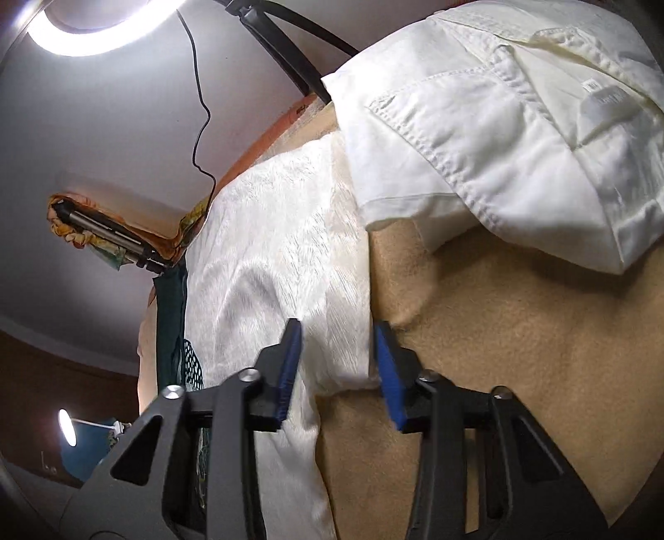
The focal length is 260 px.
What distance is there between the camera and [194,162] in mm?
338

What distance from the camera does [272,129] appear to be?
31.6cm

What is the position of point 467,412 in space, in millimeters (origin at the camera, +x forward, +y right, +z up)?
(61, 42, -47)

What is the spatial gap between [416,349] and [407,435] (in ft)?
0.145

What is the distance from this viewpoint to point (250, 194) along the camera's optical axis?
26.3 cm

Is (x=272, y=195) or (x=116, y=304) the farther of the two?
(x=116, y=304)

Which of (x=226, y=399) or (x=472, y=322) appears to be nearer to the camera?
(x=226, y=399)

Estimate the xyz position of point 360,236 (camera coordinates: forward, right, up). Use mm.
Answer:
(135, 15, 15)

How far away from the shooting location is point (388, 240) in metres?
0.137

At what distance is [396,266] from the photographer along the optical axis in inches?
5.14

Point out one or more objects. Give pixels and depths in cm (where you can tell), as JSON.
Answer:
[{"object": "folded white garment", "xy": [498, 137]}, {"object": "tan blanket", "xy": [518, 353], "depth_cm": 8.0}, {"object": "lamp", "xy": [67, 425]}]

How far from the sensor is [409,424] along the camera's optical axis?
0.208 ft

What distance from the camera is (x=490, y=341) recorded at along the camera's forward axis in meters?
0.090

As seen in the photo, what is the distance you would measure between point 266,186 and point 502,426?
0.848ft

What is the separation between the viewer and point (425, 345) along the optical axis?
10.8cm

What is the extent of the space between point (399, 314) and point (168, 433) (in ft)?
0.363

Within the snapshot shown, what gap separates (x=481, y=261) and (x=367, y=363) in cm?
7.0

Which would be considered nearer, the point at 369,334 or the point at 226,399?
the point at 226,399
